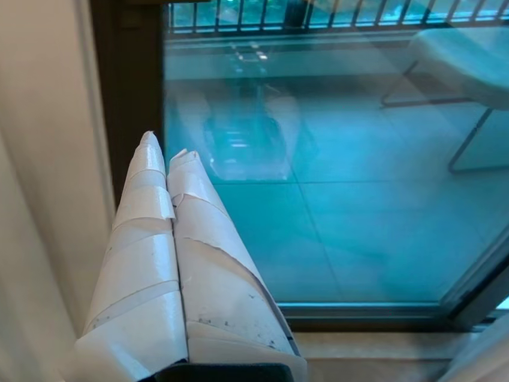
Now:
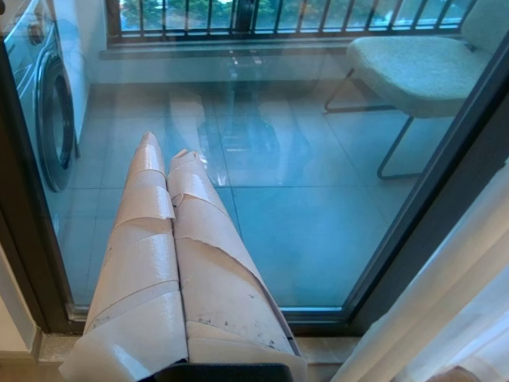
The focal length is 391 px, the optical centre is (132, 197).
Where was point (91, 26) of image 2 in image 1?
out of view
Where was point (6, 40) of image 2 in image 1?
out of view
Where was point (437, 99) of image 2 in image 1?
out of view
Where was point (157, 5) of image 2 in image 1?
out of view
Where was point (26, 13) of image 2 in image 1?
out of view
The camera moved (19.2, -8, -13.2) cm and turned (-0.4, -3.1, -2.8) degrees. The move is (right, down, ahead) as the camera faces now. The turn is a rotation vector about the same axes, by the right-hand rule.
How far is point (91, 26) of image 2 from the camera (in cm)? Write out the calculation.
In image 1: out of view, so can't triangulate
Depth by eye ≈ 62.6 cm
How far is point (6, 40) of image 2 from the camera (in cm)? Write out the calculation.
In image 1: out of view, so can't triangulate
Depth by eye ≈ 64.2 cm
